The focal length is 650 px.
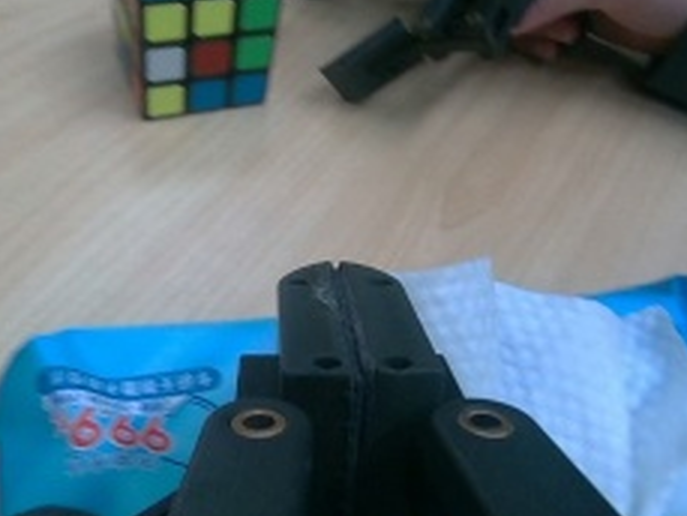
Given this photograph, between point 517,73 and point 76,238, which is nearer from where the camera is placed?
point 76,238

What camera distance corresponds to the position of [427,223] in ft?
0.893

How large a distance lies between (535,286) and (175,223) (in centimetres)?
14.3

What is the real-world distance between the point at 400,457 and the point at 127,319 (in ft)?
0.517

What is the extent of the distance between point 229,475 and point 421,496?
27mm

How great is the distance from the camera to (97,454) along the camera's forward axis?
122mm

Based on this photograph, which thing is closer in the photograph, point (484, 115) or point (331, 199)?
point (331, 199)

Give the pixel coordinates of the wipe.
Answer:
[568, 373]

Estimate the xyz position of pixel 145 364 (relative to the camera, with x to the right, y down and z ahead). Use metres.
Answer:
(-0.044, 0.024, 0.140)

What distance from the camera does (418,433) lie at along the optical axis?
7.9 centimetres

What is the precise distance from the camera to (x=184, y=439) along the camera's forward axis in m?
0.130

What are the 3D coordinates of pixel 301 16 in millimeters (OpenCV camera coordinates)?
(-22, -122, 338)

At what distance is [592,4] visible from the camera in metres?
0.307

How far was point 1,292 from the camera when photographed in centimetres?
21.1

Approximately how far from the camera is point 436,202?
0.280 metres

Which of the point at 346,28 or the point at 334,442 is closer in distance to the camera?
the point at 334,442

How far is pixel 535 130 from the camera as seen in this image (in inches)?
12.71

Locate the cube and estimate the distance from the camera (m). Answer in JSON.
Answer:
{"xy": [193, 25], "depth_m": 0.246}

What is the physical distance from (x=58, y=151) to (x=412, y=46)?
0.152 meters
